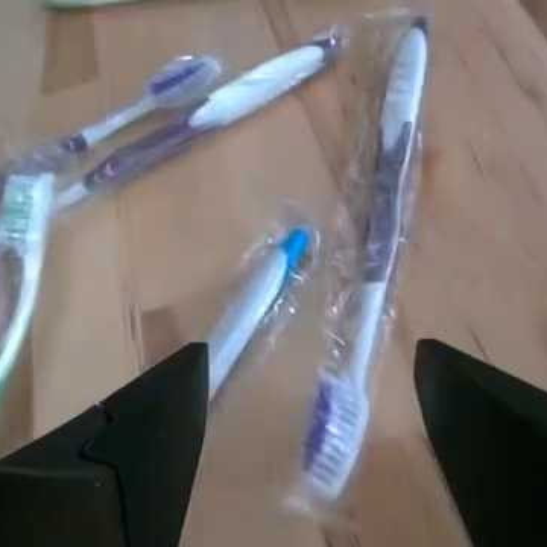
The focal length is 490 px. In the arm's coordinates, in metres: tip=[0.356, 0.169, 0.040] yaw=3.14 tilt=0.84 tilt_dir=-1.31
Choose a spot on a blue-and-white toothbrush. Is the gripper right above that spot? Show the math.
Blue-and-white toothbrush: pixel (341, 412)
Going straight down, the gripper lands at: (346, 390)
Gap right in the picture ≈ -0.001 m
Gap up in the picture ≈ -0.007 m
Picture right, in the arm's axes = (cos(yaw), sin(yaw)) = (cos(3.14), sin(3.14)) = (-1.000, 0.002)
Picture up, in the arm's axes = (-sin(yaw), cos(yaw)) = (-0.002, -1.000)
Move = gap right · picture right + gap up · picture up = -0.001 · (-1.000, 0.002) + (-0.007) · (-0.002, -1.000) = (0.001, 0.007) m
Target = tip + move = (0.356, 0.169) + (0.001, 0.007) = (0.357, 0.176) m
Distance to move = √(0.001² + 0.007²) = 0.007 m
Lined up (within 0.02 m)? 0.007 < 0.02, so yes
